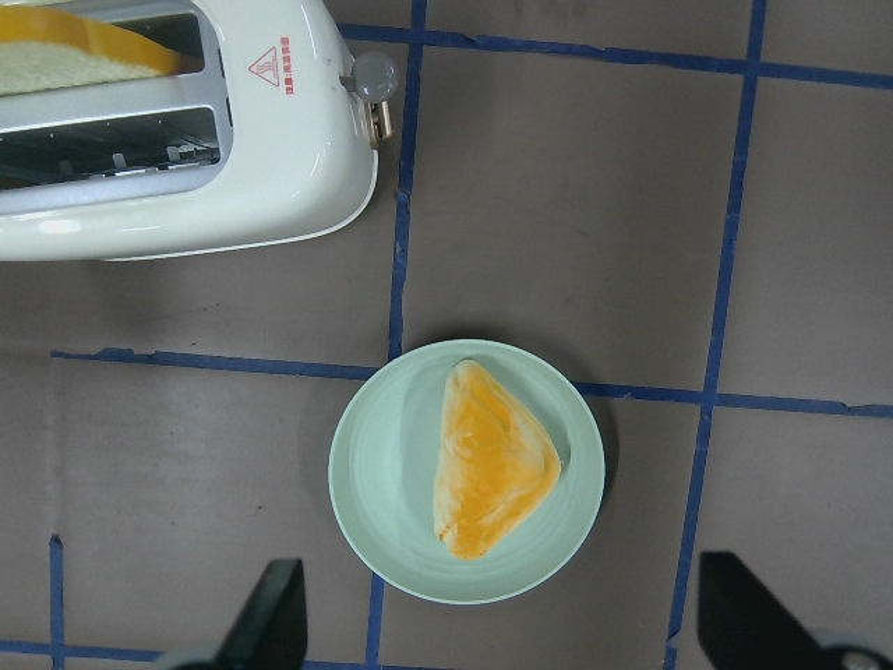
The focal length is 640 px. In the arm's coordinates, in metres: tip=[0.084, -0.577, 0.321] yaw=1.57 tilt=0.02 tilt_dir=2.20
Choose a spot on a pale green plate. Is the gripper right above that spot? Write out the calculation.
Pale green plate: at (383, 459)
Where the gripper would land: (461, 385)
Offset right in the picture: about -0.059 m
Offset up in the picture: about -0.059 m
Picture right, in the arm's axes = (cos(yaw), sin(yaw)) = (cos(1.57), sin(1.57)) = (0.001, 1.000)
Picture up, in the arm's axes = (-sin(yaw), cos(yaw)) = (-1.000, 0.001)
Move = offset right * picture right + offset up * picture up = -0.059 * (0.001, 1.000) + (-0.059) * (-1.000, 0.001) = (0.059, -0.059) m
New position = tip + move = (0.084, -0.577) + (0.059, -0.059) = (0.143, -0.636) m
Length of the move = sqrt(0.059^2 + (-0.059)^2) = 0.083 m
Lined up (within 0.02 m)? 0.083 >= 0.02, so no
